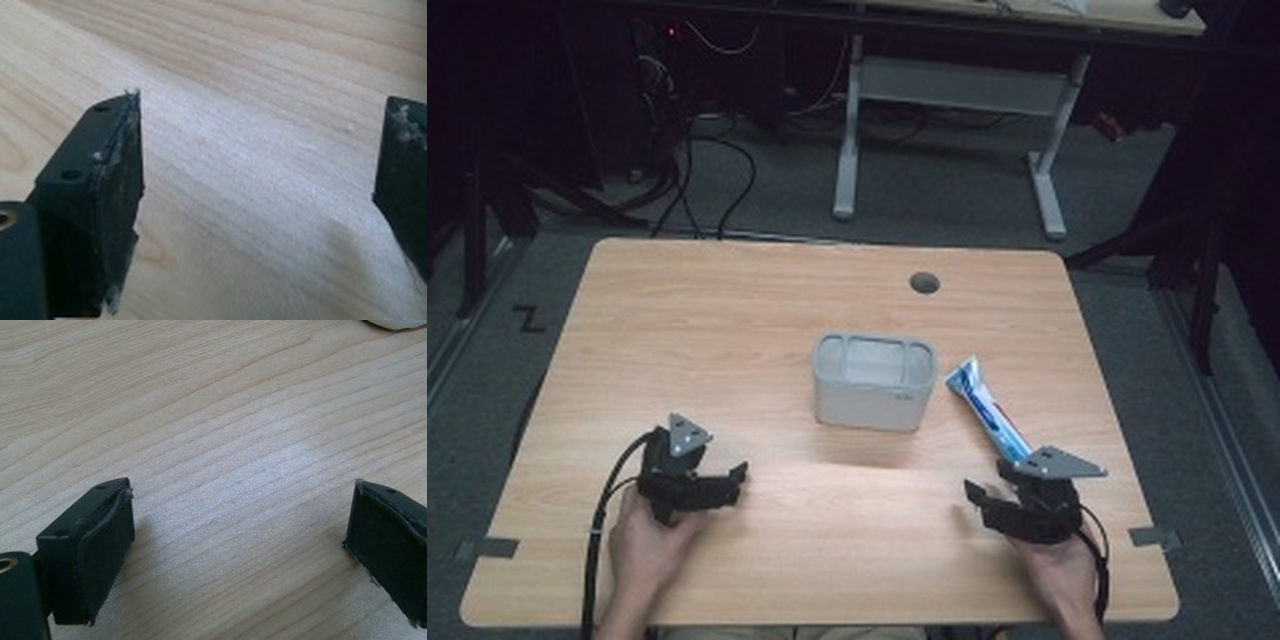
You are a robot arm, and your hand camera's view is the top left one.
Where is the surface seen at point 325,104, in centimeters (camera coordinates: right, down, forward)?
(3.3, -1.6, 14.1)

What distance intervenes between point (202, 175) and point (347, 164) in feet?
0.13

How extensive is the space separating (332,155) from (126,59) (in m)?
0.07

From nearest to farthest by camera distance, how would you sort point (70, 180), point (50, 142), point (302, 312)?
point (70, 180) < point (302, 312) < point (50, 142)

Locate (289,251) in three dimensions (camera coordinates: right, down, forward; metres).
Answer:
(0.019, 0.022, 0.122)

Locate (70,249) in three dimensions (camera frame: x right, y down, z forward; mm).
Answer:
(-21, 13, 73)

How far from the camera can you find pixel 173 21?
0.520 ft

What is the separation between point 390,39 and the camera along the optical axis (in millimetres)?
150

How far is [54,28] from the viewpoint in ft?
0.53

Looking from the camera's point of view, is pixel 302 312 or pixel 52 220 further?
pixel 302 312

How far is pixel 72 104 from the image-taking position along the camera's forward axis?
0.478 ft

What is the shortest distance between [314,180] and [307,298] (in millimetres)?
31

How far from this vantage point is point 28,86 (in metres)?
0.15

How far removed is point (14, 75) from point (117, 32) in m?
0.04

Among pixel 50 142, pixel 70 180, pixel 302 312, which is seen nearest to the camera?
pixel 70 180

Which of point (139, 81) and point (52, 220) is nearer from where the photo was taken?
point (52, 220)

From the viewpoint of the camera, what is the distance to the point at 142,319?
0.12 metres

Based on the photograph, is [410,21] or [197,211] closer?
[197,211]

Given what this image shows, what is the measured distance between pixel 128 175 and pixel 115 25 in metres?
0.09

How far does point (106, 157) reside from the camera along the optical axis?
7.6cm

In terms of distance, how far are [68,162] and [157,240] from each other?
55 millimetres

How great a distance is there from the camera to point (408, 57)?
5.77 inches

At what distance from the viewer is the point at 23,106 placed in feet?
0.48
